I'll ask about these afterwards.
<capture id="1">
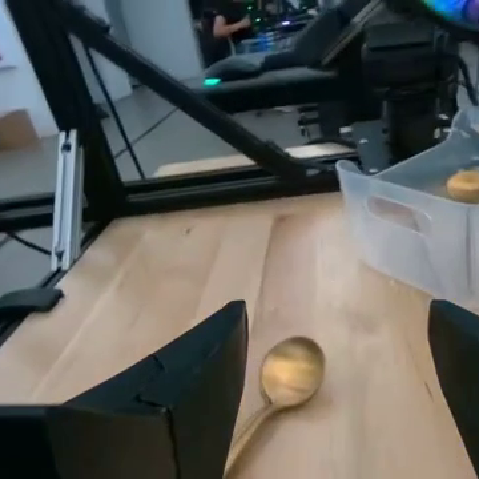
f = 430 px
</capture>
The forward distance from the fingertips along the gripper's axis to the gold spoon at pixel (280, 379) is 99 millimetres.
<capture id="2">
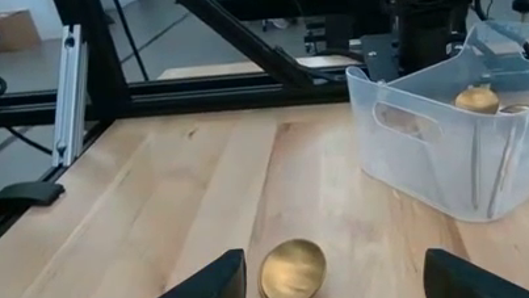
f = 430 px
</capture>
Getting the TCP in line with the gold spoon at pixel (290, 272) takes 16 millimetres left and 67 millimetres down.
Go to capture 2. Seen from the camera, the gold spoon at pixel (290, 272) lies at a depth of 232 millimetres.
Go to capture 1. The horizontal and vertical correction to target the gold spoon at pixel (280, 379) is 24 millimetres left and 98 millimetres down.
